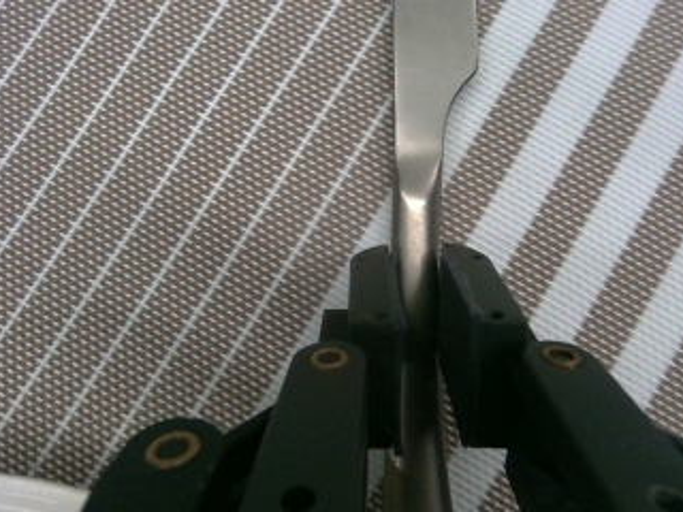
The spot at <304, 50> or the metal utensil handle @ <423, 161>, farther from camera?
I think the spot at <304, 50>.
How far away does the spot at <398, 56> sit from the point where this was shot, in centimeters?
Somewhere near 9.8 cm.
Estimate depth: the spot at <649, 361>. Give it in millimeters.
Looks like 106 mm.
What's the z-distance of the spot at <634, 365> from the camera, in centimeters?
I'd estimate 10.6 cm.
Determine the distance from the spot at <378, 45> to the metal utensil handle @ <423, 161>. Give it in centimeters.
About 4.3 cm.
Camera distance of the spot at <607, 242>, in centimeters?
I'd say 10.9 cm.
